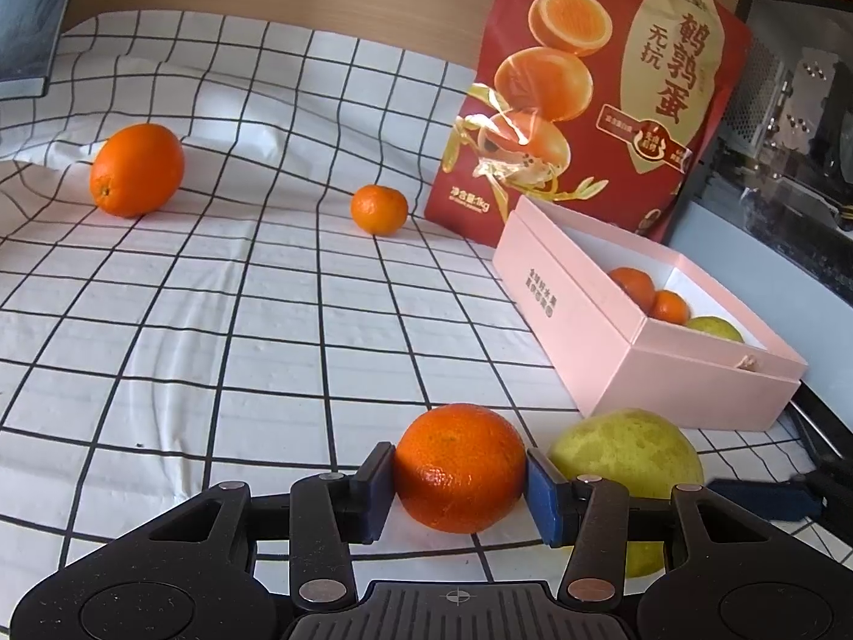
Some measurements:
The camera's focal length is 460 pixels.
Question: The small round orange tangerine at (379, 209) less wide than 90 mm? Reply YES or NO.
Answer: YES.

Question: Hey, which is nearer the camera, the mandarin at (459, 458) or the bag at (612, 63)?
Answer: The mandarin.

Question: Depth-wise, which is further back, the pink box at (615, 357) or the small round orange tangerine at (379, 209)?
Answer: The small round orange tangerine.

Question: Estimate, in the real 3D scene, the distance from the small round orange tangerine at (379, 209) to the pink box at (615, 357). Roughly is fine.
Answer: 9 in.

